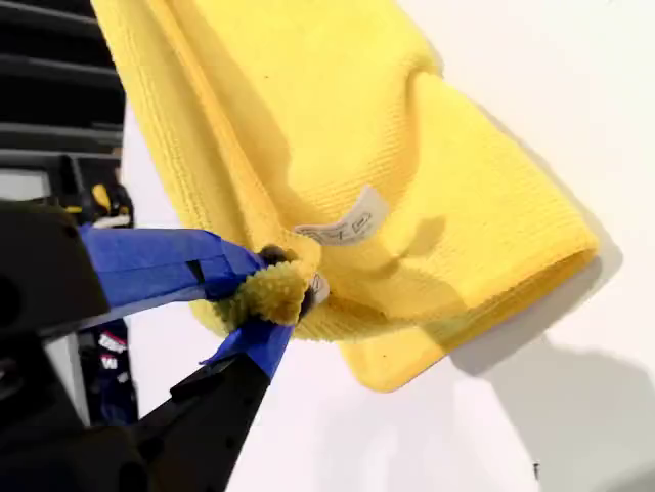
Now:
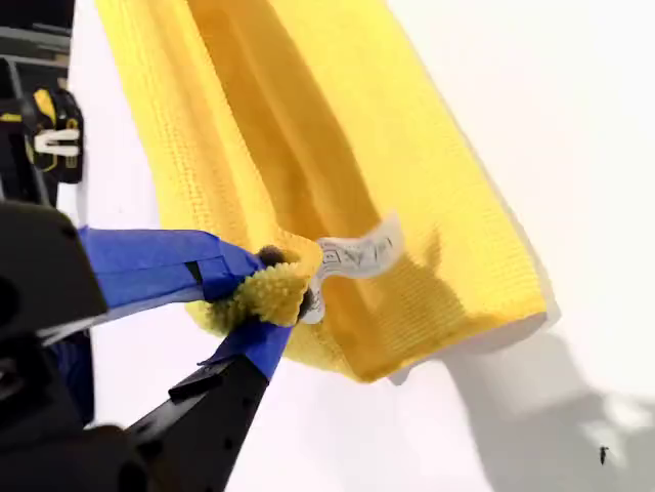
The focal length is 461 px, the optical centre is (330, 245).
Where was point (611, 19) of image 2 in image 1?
[521, 126]
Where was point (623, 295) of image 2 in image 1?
[553, 347]
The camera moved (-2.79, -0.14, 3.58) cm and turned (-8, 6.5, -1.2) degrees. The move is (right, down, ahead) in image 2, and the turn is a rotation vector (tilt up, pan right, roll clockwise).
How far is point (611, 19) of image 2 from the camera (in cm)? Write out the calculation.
In image 1: (521, 126)
Lens distortion: small
With the camera's turn undone = (521, 126) rotated by (8, -6.5, 1.2) degrees = (472, 64)
Shift in x = 472 - 611 = -139 px
Pixels from centre = 472 - 330 = 142 px
Depth = (focal length * move right - pixels from centre * move ahead) / shift = (461 * (-2.79) - 142 * 3.58) / (-139) = (-1286.19 - 508.36) / (-139) = -1794.55 / (-139) = 12.9 cm
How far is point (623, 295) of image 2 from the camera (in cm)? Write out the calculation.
In image 1: (553, 347)
Lens distortion: small
With the camera's turn undone = (553, 347) rotated by (8, -6.5, 1.2) degrees = (486, 282)
Shift in x = 486 - 623 = -137 px
Pixels from centre = 486 - 330 = 156 px
Depth = (focal length * move right - pixels from centre * move ahead) / shift = (461 * (-2.79) - 156 * 3.58) / (-137) = (-1286.19 - 558.48) / (-137) = -1844.67 / (-137) = 13.5 cm
